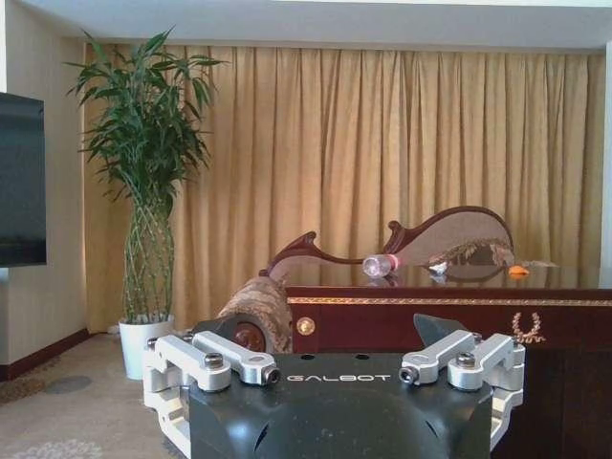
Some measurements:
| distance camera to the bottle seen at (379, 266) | 101.1 cm. |
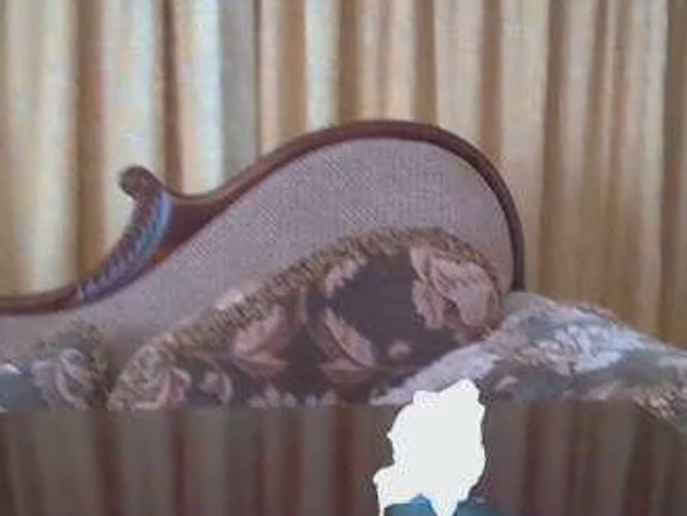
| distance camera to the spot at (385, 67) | 230.1 cm. |
